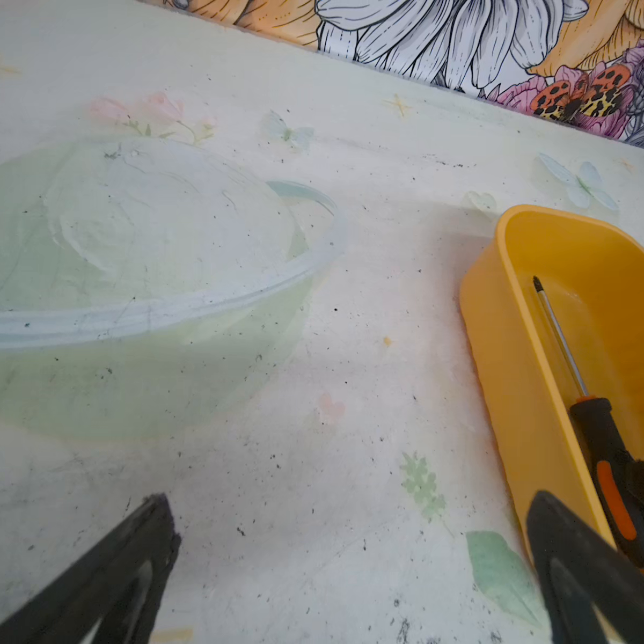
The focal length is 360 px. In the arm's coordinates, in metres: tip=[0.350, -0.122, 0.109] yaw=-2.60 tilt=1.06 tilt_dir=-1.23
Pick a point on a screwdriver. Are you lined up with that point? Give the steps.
Screwdriver: at (642, 535)
Going straight down, the gripper lands at: (284, 538)
Error right in the picture ≈ 0.201 m
Error up in the picture ≈ 0.000 m
Picture right, in the arm's axes = (cos(yaw), sin(yaw)) = (cos(-2.60), sin(-2.60)) = (-0.857, -0.516)
Picture up, in the arm's axes = (-sin(yaw), cos(yaw)) = (0.516, -0.857)
Move = error right × picture right + error up × picture up = 0.201 × (-0.857, -0.516) + 0.000 × (0.516, -0.857) = (-0.172, -0.104) m
Target = tip + move = (0.350, -0.122) + (-0.172, -0.104) = (0.178, -0.226) m
Distance to move = √((-0.172)² + (-0.104)²) = 0.201 m
Lined up (within 0.02 m)? 0.201 ≥ 0.02, so no
